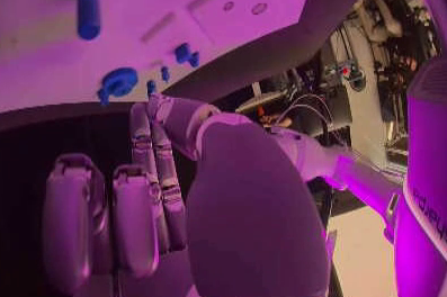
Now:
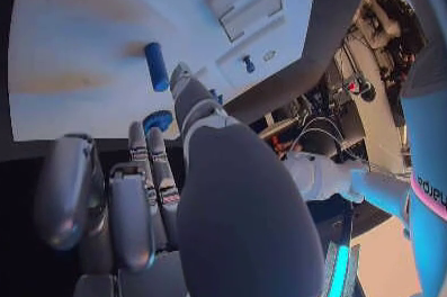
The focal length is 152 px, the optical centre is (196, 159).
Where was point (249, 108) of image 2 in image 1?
[232, 73]
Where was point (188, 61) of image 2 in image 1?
[146, 3]
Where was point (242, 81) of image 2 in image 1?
[224, 37]
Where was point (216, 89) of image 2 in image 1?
[189, 43]
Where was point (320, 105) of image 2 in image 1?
[311, 82]
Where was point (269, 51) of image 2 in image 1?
[259, 3]
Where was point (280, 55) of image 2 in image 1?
[274, 12]
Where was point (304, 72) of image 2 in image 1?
[298, 42]
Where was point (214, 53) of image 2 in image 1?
out of view
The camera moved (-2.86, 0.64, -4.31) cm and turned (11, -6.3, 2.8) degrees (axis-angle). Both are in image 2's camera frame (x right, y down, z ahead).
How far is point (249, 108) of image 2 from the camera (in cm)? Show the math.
In image 1: (232, 73)
Lens distortion: too large to triangulate
Estimated depth ≈ 47.1 cm
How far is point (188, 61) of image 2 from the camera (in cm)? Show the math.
In image 1: (146, 3)
Lens distortion: too large to triangulate
Estimated depth ≈ 18.2 cm
